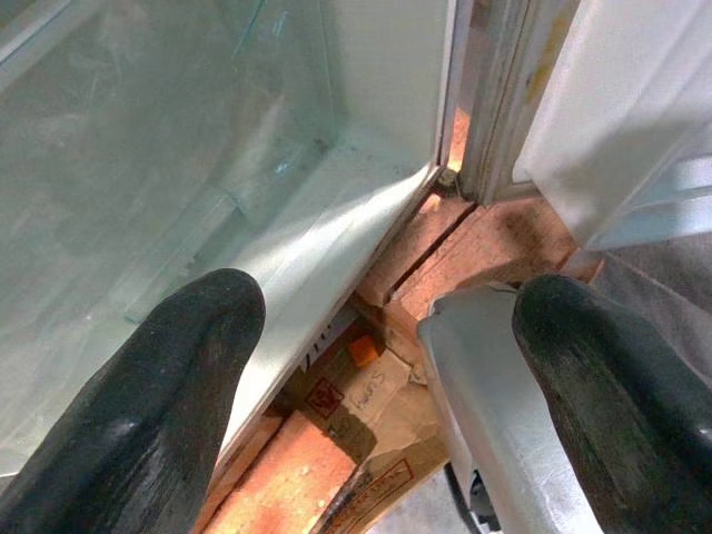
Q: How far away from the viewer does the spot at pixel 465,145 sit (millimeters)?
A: Somewhere near 363 mm.
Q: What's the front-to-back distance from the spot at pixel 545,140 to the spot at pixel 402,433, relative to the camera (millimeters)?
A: The spot at pixel 402,433 is farther by 214 mm.
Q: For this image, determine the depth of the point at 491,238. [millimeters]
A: Around 418 mm.
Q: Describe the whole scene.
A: A gripper's two dark, rounded fingers reach in from the bottom corners over a cluttered spot. On the left is a pale-framed structure with clear glass, and reddish bricks and brown cardboard with handwriting and red print lie in the middle. A smooth grey object sits at the lower right, with white panels at the upper right and a patch of sunlight falling across the frame.
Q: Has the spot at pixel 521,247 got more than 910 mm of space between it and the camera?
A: No.
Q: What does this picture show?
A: It shows two dark gripper fingers above a glass-sided case or panel, some reddish bricks, a piece of cardboard and a smooth grey object.
